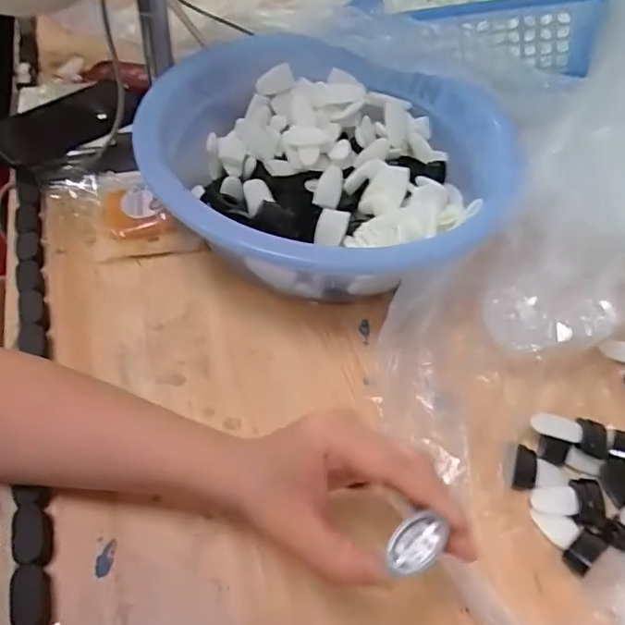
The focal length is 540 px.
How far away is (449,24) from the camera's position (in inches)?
22.10

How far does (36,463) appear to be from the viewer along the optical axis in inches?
13.24

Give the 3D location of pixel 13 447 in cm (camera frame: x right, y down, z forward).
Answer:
(-18.6, 8.4, 33.8)

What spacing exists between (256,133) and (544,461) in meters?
0.422

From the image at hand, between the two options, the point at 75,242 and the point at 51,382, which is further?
the point at 75,242

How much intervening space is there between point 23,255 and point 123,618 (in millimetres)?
331

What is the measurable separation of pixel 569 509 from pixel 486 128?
38.4 cm

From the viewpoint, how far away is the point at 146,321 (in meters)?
0.482

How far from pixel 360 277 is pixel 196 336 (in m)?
0.154

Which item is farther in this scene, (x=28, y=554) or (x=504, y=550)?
(x=504, y=550)

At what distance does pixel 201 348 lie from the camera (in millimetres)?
469

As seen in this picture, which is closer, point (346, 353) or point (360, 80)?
point (346, 353)

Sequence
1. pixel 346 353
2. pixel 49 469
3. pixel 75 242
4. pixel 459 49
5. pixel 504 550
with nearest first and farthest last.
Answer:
pixel 49 469 → pixel 504 550 → pixel 346 353 → pixel 75 242 → pixel 459 49

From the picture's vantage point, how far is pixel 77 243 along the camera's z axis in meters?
0.523

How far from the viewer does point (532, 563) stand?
0.370 meters

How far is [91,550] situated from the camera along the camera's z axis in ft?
1.177

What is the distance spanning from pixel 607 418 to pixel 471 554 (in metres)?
0.257

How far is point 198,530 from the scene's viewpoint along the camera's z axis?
0.367m

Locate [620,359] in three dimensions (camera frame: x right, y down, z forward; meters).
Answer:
(0.276, 0.042, 0.487)

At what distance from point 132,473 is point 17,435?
8.2 centimetres

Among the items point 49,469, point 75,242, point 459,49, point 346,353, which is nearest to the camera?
point 49,469

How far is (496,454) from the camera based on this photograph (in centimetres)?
40.9

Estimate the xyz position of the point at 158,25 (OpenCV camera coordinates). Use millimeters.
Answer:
(-150, -280, 531)
